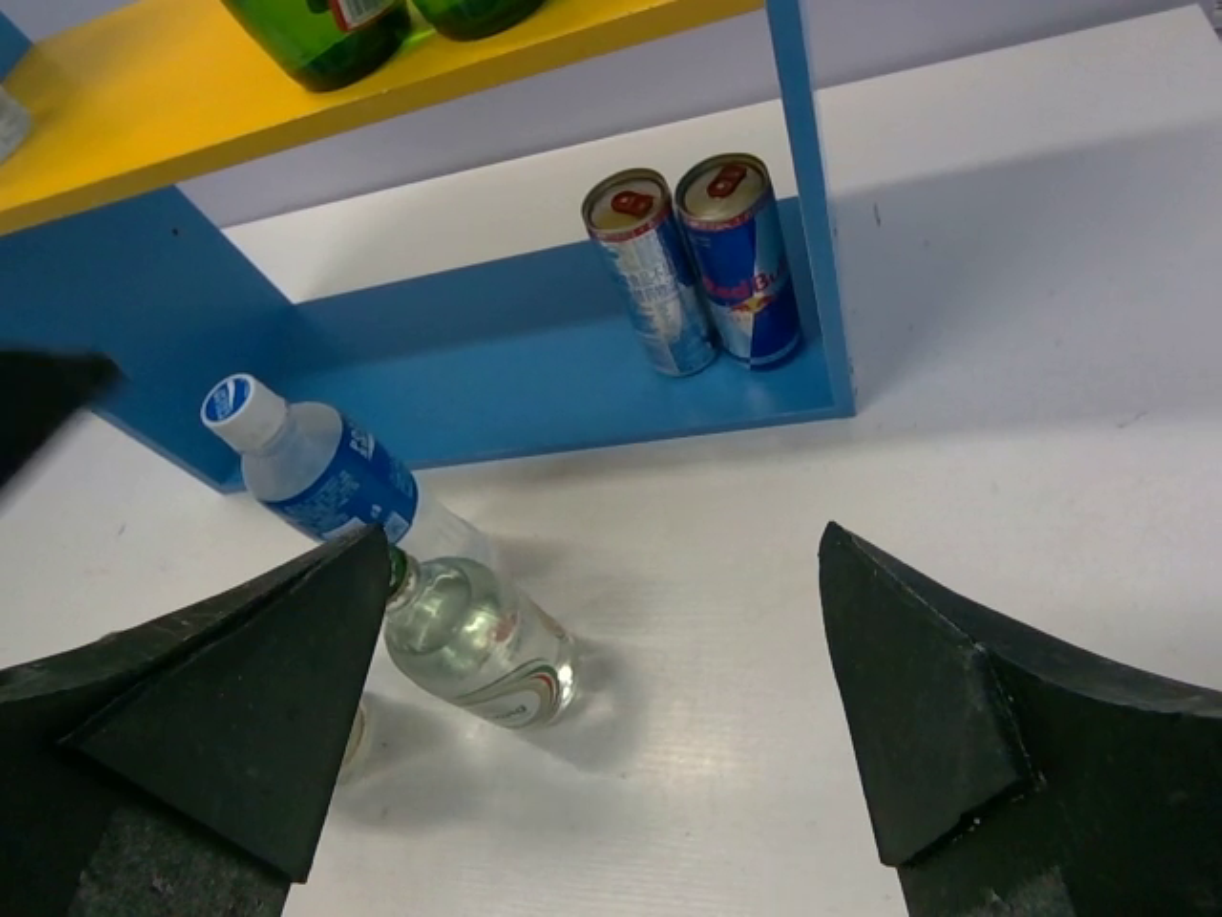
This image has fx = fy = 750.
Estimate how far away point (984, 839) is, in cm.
7.9
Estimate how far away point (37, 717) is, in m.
0.06
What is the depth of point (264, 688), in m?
0.10
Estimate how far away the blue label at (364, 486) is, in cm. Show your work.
Real size ≈ 5.4 cm
Opposite edges: (320, 537), (391, 457)
Apparent size = √((391 − 320)² + (537 − 457)²) = 107 px
Distance = focal length × real size ÷ apparent size = 750 × 5.4 ÷ 107 = 37.9 cm
